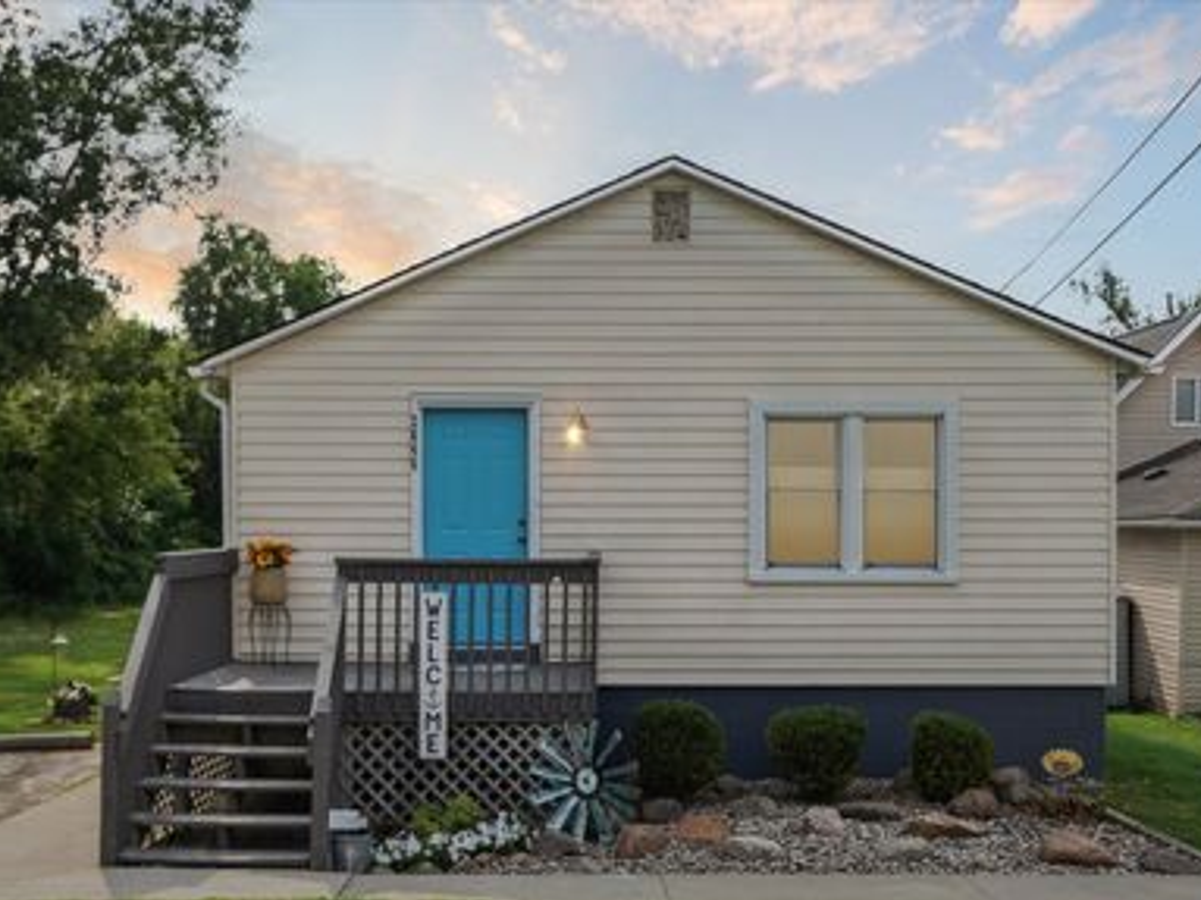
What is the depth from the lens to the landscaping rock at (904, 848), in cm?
766.6
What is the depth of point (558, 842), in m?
7.723
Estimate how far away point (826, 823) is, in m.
8.156
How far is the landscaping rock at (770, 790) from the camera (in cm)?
921.1
